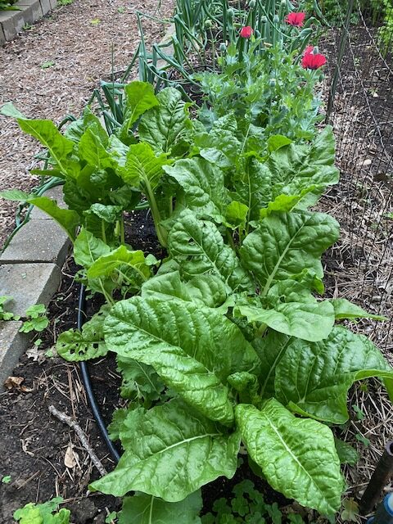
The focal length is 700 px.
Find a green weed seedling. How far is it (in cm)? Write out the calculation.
Pixel: (42, 513)
Endpoints: (14, 515), (70, 512)
Size in the image = sqrt((70 - 14)^2 + (515 - 512)^2) = 56 px
True size ≈ 10.3 cm
Distance = focal length * true size / size in the image = 700 * 10.3 / 56 = 128.8 cm
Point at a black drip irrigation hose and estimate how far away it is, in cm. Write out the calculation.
Pixel: (89, 382)
Endpoints: (81, 286), (115, 461)
Size in the image = sqrt((115 - 81)^2 + (461 - 286)^2) = 178 px
True size ≈ 38.2 cm
Distance = focal length * true size / size in the image = 700 * 38.2 / 178 = 150.2 cm
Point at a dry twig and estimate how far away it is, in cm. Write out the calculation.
Pixel: (79, 436)
Endpoints: (52, 405), (106, 474)
Size in the image = sqrt((106 - 52)^2 + (474 - 405)^2) = 88 px
True size ≈ 18.2 cm
Distance = focal length * true size / size in the image = 700 * 18.2 / 88 = 144.8 cm
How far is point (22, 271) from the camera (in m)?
1.762
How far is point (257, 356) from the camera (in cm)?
132.8
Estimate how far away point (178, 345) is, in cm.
124.8
